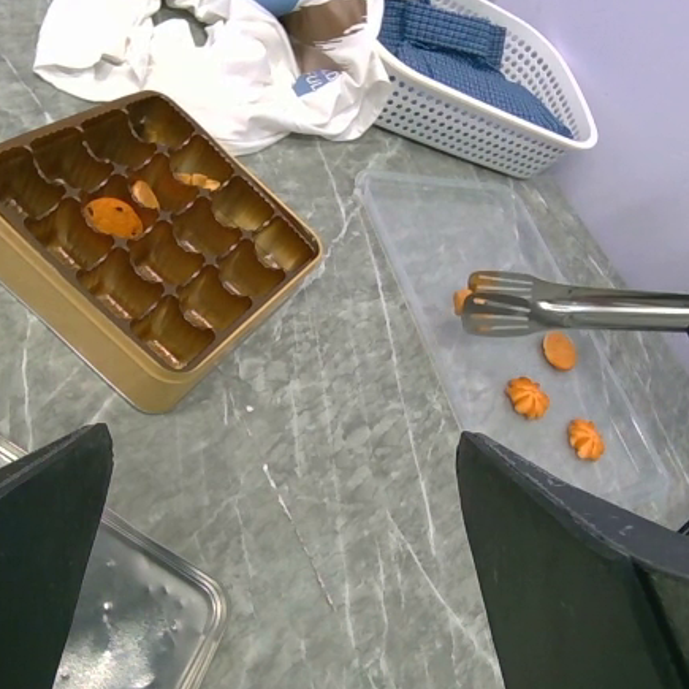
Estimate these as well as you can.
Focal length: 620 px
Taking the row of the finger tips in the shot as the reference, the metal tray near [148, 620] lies below it.
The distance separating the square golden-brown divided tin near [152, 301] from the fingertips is 10.7 inches.
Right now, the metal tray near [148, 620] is 9.8 inches from the gripper tips.
